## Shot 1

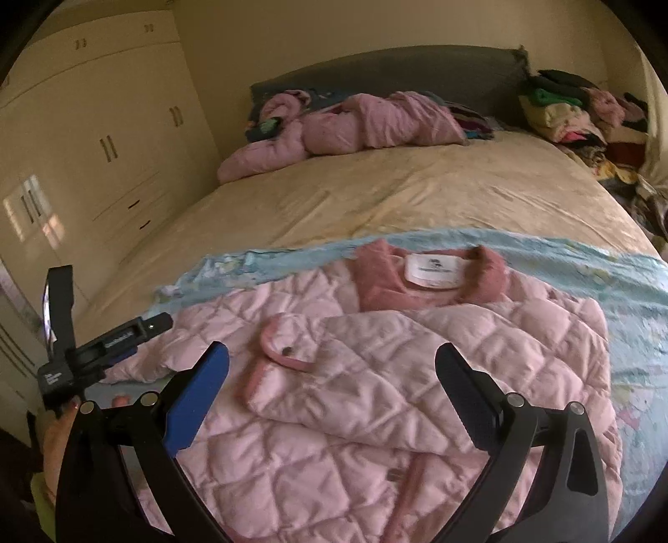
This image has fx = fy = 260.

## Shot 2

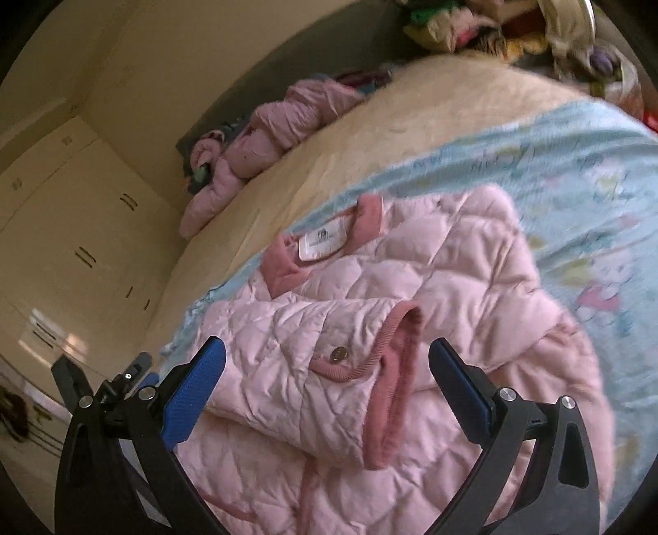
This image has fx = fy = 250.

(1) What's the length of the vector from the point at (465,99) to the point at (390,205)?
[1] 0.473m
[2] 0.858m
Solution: 1
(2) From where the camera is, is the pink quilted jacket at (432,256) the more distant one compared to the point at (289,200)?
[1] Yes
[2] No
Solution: 2
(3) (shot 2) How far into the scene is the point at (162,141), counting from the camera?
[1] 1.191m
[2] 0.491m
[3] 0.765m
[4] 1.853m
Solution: 4
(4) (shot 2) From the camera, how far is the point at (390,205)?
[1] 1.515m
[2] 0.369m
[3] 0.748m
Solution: 2
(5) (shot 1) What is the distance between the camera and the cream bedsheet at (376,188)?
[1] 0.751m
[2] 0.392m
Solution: 1
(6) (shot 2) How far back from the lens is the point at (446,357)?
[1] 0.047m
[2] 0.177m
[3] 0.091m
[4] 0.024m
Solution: 3
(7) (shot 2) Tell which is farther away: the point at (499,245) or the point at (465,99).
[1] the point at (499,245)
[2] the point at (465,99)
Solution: 2
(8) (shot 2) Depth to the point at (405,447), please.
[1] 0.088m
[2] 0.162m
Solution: 2
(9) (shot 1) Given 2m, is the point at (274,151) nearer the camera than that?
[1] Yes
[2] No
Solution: 1
